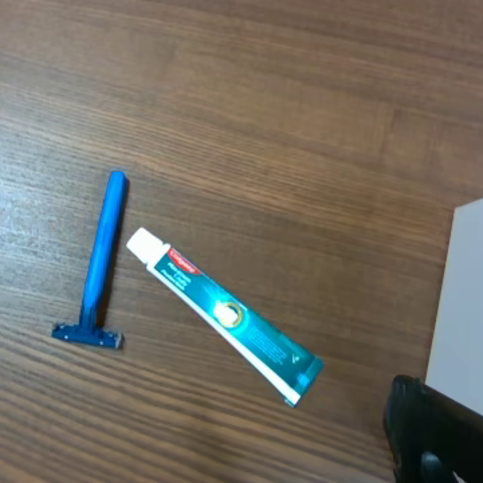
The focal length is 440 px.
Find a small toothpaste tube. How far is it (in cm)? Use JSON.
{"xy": [283, 361], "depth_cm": 26.9}
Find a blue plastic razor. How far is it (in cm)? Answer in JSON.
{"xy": [85, 333], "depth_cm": 26.8}
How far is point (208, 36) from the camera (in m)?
0.317
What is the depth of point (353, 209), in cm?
29.6
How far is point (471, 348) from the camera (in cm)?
24.1
